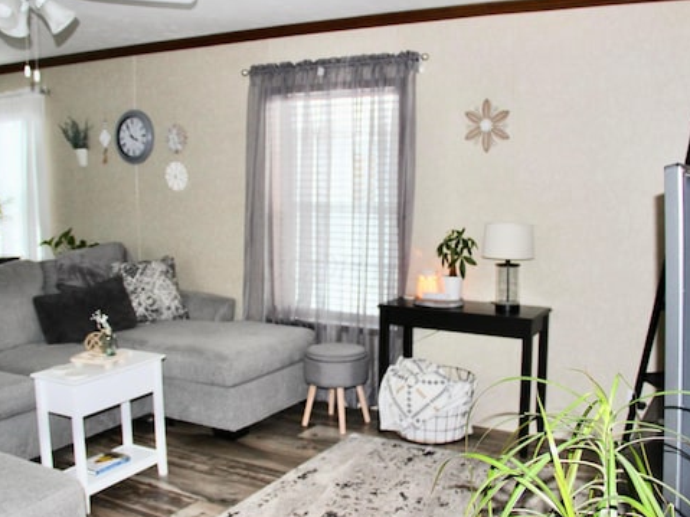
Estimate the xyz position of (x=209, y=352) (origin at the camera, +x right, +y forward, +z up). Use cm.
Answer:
(-76, 391, -53)

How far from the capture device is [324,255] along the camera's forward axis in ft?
14.9

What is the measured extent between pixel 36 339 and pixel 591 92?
3.48 meters

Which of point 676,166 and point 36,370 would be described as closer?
point 676,166

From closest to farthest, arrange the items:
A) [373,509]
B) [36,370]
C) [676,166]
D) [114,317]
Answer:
[676,166] < [373,509] < [36,370] < [114,317]

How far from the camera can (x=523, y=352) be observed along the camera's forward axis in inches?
142

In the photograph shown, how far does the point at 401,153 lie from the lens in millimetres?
4188

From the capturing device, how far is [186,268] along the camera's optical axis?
5240 millimetres

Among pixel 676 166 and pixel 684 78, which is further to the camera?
pixel 684 78

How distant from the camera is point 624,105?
366 cm

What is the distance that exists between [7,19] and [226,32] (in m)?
2.30

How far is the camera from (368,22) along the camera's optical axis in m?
4.24

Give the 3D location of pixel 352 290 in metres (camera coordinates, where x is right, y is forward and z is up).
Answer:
(0.05, 4.47, -0.20)

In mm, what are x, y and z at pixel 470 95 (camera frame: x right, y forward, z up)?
(731, 4063, 949)

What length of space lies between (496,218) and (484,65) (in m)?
0.88

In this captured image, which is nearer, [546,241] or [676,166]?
[676,166]

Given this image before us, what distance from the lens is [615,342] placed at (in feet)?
12.3

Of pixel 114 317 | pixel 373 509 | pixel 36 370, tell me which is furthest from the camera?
pixel 114 317

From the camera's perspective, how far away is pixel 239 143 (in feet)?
16.0

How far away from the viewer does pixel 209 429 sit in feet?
13.4

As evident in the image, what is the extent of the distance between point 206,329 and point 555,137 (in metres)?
2.39

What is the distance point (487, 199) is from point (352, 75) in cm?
115

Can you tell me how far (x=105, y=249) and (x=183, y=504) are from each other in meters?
2.49
